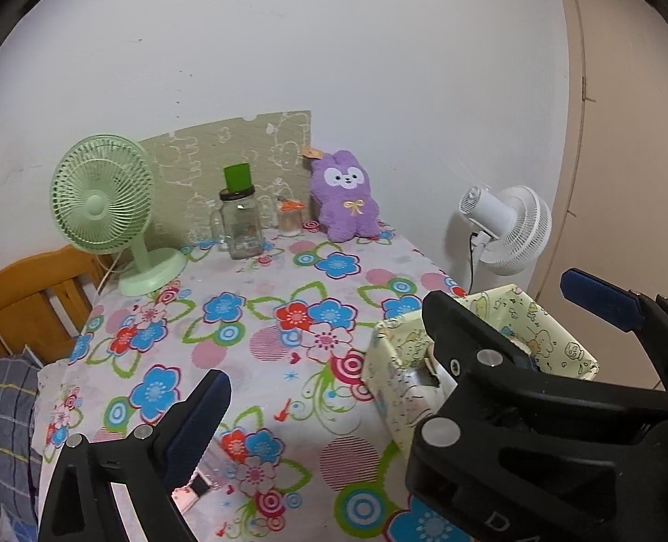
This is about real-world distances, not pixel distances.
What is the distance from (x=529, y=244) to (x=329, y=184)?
534mm

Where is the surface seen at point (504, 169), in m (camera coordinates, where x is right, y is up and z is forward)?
(0.601, 0.377, 0.830)

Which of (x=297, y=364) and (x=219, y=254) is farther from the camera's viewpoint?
(x=219, y=254)

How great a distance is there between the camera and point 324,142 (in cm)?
63.1

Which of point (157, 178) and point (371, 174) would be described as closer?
point (157, 178)

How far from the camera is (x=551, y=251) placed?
1.007 metres

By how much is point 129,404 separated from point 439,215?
35.62 inches

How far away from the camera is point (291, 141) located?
0.606 metres

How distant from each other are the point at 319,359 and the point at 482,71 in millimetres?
910

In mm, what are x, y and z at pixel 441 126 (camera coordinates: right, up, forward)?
(301, 418, 690)

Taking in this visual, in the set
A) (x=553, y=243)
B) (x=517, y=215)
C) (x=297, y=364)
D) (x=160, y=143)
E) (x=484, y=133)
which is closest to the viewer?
(x=297, y=364)

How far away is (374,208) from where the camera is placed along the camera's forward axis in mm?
613

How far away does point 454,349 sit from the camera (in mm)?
77

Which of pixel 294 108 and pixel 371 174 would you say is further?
pixel 371 174

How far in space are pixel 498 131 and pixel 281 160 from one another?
2.323 feet

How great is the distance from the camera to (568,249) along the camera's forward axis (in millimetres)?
908

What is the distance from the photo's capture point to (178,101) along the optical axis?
46.8 centimetres

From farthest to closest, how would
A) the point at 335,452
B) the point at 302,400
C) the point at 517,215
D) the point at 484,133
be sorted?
the point at 484,133, the point at 517,215, the point at 302,400, the point at 335,452

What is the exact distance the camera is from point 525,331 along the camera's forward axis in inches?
10.54

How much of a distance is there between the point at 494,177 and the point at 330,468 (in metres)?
0.981

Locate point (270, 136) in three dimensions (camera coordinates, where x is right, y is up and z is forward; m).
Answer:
(-0.144, 0.308, 0.585)

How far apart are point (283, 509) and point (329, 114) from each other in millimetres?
716

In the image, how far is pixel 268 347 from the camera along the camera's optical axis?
35.4 centimetres
